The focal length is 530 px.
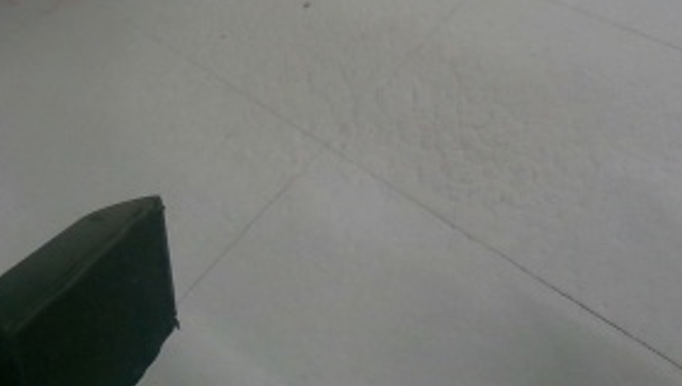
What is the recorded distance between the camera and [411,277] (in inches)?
5.66

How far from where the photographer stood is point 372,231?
0.501ft

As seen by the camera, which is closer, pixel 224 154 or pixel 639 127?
pixel 639 127

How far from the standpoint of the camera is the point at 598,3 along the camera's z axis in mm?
177

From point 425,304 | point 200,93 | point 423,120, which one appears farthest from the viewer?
point 200,93

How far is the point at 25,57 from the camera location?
22.0 cm

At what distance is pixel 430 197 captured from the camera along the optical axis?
0.15 metres

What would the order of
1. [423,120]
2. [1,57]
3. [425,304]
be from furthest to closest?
1. [1,57]
2. [423,120]
3. [425,304]

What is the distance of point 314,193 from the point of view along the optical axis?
16.3cm

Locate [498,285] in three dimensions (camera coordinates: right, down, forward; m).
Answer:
(0.042, 0.024, 0.138)

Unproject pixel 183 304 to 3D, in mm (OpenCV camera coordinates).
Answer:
(-44, 32, 154)

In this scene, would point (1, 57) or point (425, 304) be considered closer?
point (425, 304)

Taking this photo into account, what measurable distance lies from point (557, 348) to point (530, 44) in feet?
0.33

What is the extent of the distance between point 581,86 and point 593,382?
3.56 inches

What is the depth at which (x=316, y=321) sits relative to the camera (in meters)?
0.14

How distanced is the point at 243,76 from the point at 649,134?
13.5 cm

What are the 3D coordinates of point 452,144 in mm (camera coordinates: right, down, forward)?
(35, -15, 161)

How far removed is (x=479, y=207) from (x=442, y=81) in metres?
0.05

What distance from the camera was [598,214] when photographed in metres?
0.14

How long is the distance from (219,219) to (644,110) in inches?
5.29

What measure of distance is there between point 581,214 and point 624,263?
1.7 centimetres

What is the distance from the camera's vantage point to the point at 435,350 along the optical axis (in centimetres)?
13.4

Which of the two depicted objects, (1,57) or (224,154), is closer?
(224,154)
